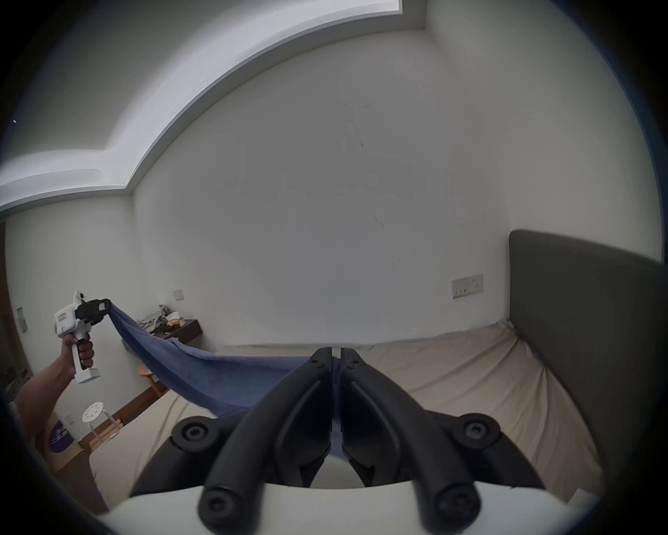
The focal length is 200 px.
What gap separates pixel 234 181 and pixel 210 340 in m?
1.33

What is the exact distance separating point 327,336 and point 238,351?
2.304 feet

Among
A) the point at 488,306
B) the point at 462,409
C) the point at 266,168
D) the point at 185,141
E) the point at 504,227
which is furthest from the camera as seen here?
the point at 185,141

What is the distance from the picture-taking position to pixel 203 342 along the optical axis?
1503 millimetres

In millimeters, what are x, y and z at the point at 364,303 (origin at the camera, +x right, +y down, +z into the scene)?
(159, 184, 999)

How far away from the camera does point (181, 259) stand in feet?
4.39

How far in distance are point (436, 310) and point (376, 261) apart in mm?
399

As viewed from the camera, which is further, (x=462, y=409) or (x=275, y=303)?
(x=275, y=303)

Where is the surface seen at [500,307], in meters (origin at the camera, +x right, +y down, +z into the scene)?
(0.889, 0.211, 0.793)

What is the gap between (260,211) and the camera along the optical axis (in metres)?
1.04

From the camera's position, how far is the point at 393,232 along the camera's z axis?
883 millimetres

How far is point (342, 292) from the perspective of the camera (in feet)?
3.34

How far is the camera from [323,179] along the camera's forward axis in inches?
35.98

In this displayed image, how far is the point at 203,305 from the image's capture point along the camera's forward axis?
4.503 ft

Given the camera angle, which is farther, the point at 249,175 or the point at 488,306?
the point at 249,175

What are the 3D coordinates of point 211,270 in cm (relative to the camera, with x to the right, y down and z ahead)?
(-87.7, 2.0, 125.1)

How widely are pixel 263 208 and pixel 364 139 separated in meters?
0.65

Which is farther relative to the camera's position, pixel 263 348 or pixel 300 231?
pixel 263 348

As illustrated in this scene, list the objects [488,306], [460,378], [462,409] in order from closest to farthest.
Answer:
[462,409]
[460,378]
[488,306]

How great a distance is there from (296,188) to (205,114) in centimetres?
110.1

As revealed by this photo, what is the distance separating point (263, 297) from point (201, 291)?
2.104ft

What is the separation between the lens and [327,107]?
2.672 feet

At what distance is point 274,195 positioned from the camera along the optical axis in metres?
1.00
